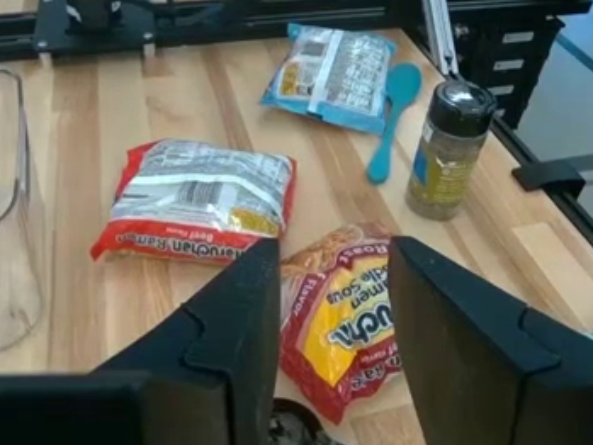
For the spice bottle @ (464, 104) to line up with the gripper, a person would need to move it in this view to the left.
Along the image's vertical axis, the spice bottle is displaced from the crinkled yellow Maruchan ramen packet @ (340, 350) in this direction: up.
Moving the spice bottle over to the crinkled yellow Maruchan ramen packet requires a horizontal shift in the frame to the left.
